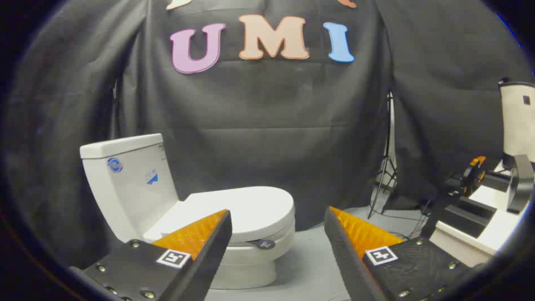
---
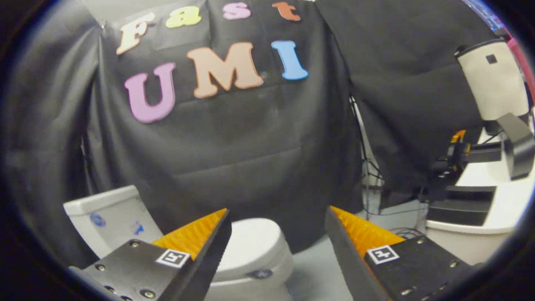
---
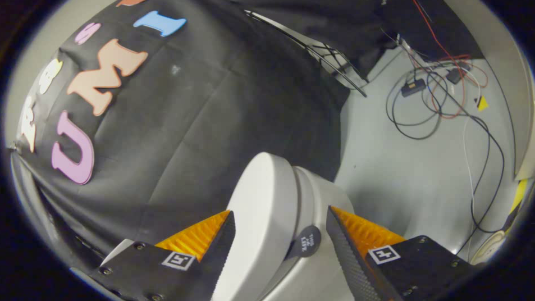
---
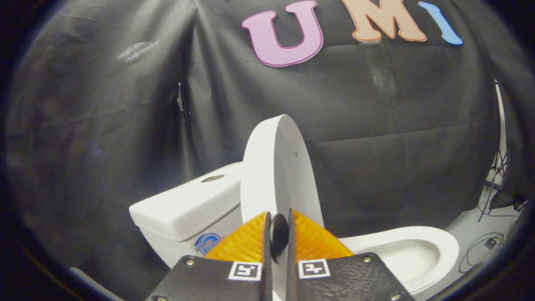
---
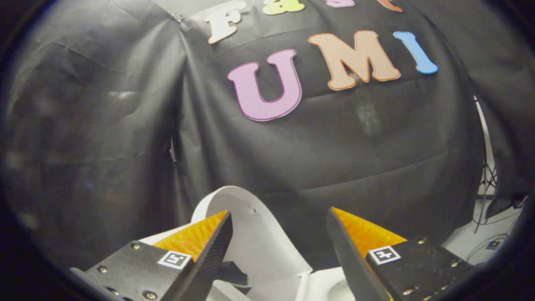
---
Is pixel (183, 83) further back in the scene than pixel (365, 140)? yep
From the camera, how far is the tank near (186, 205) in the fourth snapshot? approximately 0.190 m
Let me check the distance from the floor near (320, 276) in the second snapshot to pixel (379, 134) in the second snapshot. approximately 0.968 m
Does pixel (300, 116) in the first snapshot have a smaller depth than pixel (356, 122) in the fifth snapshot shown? nope
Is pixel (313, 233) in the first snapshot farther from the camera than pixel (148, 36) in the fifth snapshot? yep
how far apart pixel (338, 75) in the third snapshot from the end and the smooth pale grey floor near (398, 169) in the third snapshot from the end approximately 0.757 m
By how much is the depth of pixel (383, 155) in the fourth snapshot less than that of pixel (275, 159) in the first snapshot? 0.354 m
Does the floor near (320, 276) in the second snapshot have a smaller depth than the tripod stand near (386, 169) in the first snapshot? yep
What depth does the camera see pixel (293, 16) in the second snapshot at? approximately 1.004 m
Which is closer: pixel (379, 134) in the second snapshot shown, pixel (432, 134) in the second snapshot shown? pixel (432, 134) in the second snapshot shown
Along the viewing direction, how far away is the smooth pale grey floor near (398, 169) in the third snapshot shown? approximately 0.510 m
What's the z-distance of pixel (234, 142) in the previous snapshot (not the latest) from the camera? approximately 0.711 m
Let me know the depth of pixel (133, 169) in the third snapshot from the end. approximately 0.575 m
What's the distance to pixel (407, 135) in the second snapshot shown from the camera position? approximately 0.821 m
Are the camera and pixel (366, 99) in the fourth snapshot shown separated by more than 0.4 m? yep
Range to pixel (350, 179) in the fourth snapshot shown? approximately 0.598 m
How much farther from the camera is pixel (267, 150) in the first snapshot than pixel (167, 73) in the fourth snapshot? 0.330 m
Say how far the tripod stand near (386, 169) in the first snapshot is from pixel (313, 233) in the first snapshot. approximately 0.687 m
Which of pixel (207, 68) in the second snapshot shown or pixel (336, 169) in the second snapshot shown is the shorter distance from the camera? pixel (207, 68) in the second snapshot shown
